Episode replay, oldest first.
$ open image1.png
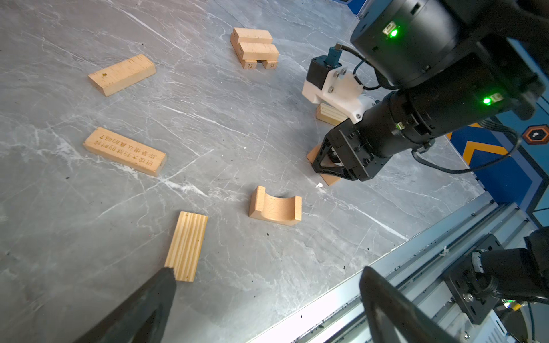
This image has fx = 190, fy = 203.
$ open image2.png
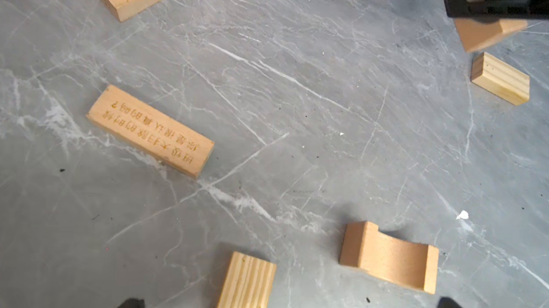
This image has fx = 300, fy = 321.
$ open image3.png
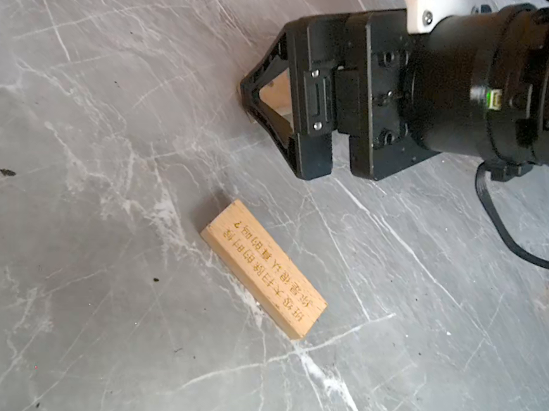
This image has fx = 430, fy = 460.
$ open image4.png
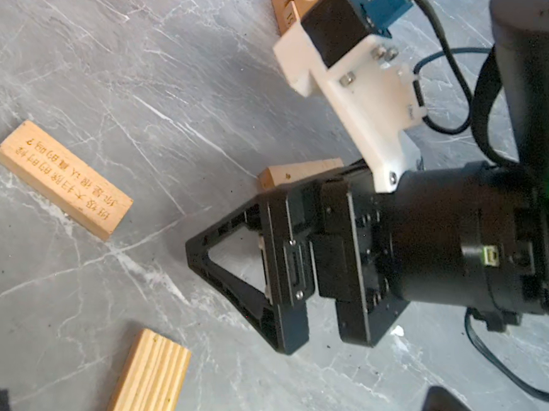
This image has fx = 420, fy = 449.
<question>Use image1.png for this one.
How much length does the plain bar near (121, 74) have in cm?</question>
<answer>7.6 cm</answer>
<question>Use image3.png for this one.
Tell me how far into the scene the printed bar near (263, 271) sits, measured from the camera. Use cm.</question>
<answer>22.8 cm</answer>
